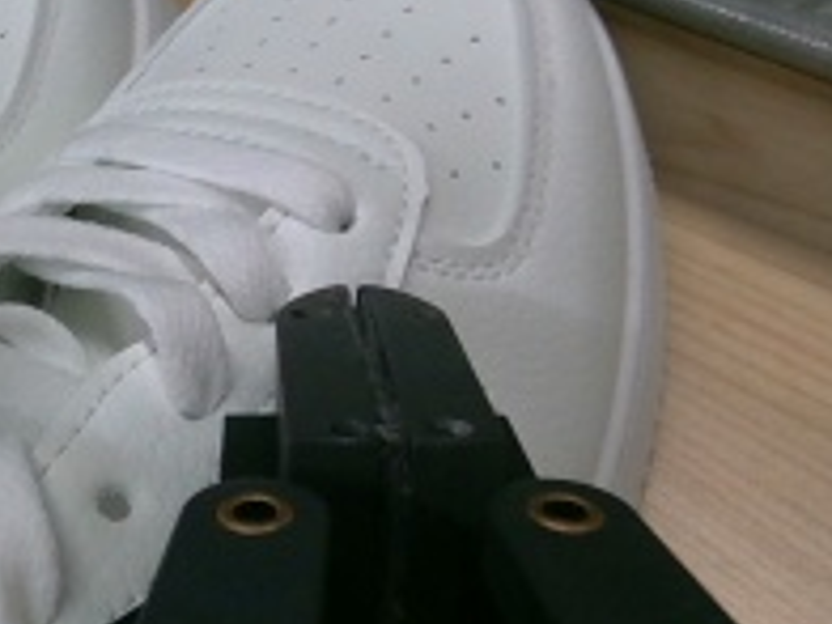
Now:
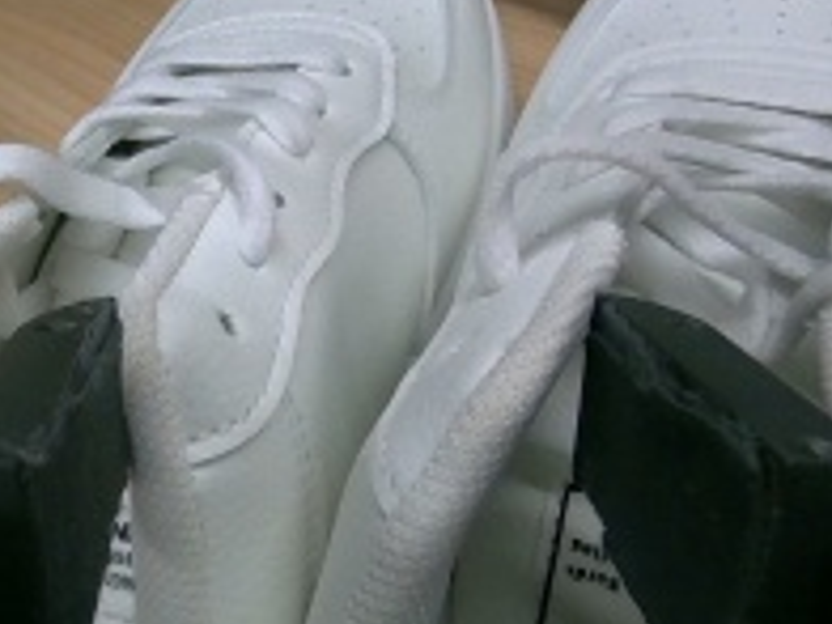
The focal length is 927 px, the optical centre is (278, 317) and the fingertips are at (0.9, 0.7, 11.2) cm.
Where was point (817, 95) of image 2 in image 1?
[249, 165]
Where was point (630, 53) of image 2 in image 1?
[128, 95]
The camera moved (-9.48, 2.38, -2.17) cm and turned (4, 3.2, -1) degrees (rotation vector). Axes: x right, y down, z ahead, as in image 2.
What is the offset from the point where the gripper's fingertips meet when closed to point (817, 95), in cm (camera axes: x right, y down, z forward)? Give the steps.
Match in image 1: (249, 165)
Lens distortion: small
Without the rotation = (249, 165) rotated by (-4, -3.2, 1) degrees = (200, 230)
Parallax in x = 200 - 817 = -617 px
Pixels from centre = 200 - 278 = -78 px
Depth = (focal length * move right - pixels from centre * move ahead) / parallax = (927 * (-9.48) - (-78) * (-2.17)) / (-617) = (-8787.96 - 169.26) / (-617) = -8957.22 / (-617) = 14.5 cm
Right of the camera = (x - centre x) * depth / focal length = (817 - 278) * 14.5 / 927 = 8.4 cm
Down from the camera = (y - centre y) * depth / focal length = (95 - 317) * 14.5 / 927 = -3.5 cm
Offset = (right, down, depth) - fingertips = (8.4, -3.5, 14.5) - (0.9, 0.7, 11.2) = (7.5, -4.2, 3.3) cm
Between the fingers? no
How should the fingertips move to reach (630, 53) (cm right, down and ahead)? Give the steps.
Match in image 1: (128, 95)
Lens distortion: small
Without the rotation = (128, 95) rotated by (-4, -3.2, 1) degrees = (80, 157)
Parallax in x = 80 - 630 = -550 px
Pixels from centre = 80 - 278 = -198 px
Depth = (focal length * move right - pixels from centre * move ahead) / parallax = (927 * (-9.48) - (-198) * (-2.17)) / (-550) = (-8787.96 - 429.66) / (-550) = -9217.62 / (-550) = 16.8 cm
Right of the camera = (x - centre x) * depth / focal length = (630 - 278) * 16.8 / 927 = 6.4 cm
Down from the camera = (y - centre y) * depth / focal length = (53 - 317) * 16.8 / 927 = -4.8 cm
Offset = (right, down, depth) - fingertips = (6.4, -4.8, 16.8) - (0.9, 0.7, 11.2) = (5.5, -5.5, 5.6) cm
Between the fingers? no
